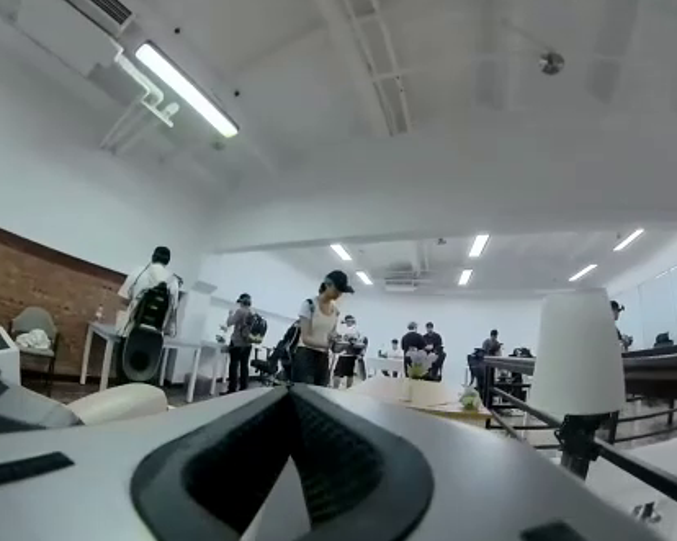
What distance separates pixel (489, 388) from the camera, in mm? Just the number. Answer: 1706
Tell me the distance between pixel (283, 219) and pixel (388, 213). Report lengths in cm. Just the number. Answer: 132.5
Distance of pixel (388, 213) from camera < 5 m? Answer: yep
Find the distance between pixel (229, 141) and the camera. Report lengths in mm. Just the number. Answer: 2821
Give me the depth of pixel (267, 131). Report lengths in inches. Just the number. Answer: 111.1
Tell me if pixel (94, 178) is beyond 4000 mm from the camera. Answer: nope
